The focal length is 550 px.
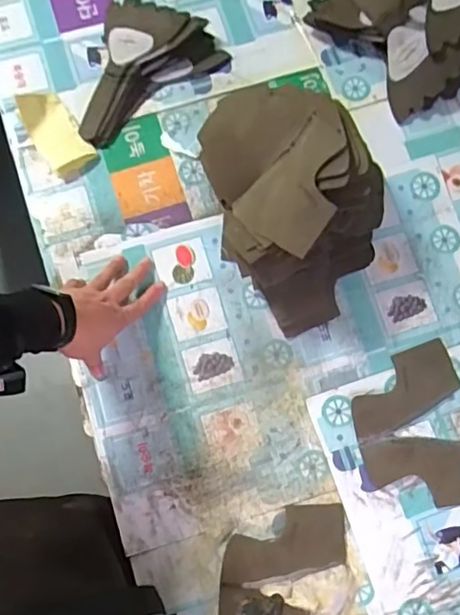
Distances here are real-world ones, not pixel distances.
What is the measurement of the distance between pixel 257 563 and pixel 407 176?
0.544 metres

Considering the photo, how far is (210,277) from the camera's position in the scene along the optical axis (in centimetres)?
72.1

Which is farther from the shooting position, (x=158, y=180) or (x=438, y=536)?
(x=158, y=180)

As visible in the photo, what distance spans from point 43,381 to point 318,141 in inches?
39.68

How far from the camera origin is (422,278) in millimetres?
711

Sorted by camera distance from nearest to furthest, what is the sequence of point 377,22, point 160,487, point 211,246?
point 160,487
point 211,246
point 377,22

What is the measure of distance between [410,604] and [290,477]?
0.201 meters

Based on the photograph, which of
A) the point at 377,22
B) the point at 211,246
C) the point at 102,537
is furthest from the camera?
the point at 377,22

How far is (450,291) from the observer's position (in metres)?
0.697

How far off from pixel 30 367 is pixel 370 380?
38.92 inches

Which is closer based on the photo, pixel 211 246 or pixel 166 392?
pixel 166 392

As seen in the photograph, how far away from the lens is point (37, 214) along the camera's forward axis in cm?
77.7

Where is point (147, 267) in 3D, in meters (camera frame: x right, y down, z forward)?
(-0.100, -0.042, 0.720)

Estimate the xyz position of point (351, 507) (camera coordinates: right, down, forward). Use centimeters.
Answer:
(14.2, 23.5, 59.9)

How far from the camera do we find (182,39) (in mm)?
851

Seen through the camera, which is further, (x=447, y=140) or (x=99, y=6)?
(x=99, y=6)

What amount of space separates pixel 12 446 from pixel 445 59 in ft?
3.980

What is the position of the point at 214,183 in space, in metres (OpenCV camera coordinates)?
(-0.016, -0.151, 0.758)

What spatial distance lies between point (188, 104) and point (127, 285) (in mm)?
296

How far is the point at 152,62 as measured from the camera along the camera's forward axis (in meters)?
0.841

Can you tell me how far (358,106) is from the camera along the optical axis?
82.7 centimetres

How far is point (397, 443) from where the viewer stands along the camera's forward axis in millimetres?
622

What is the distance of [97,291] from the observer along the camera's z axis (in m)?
0.661
